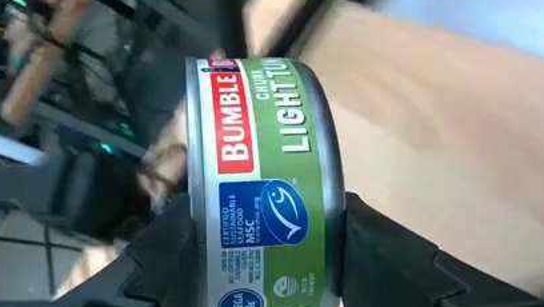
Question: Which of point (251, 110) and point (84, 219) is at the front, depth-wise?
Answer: Point (251, 110)

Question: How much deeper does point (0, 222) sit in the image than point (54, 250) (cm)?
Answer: ~118.1 centimeters

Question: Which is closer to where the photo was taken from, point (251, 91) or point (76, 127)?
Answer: Point (251, 91)

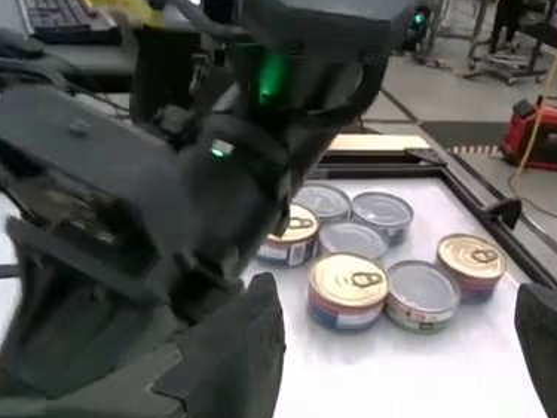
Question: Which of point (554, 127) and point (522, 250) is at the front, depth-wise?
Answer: Point (522, 250)

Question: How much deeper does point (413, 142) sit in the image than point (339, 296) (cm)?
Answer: ~42.4 centimeters

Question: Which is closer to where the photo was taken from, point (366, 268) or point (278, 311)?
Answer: Point (278, 311)

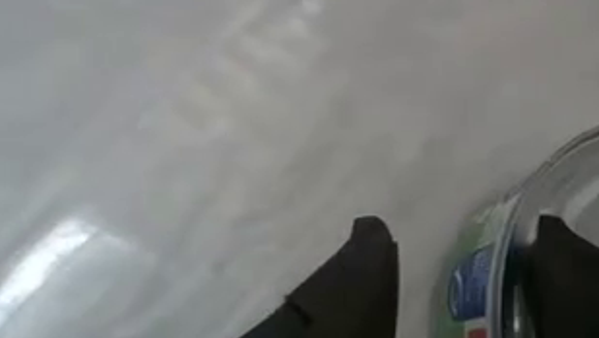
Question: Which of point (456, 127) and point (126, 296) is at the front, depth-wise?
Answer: Point (126, 296)

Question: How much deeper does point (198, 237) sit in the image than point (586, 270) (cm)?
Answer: ~5.1 centimeters

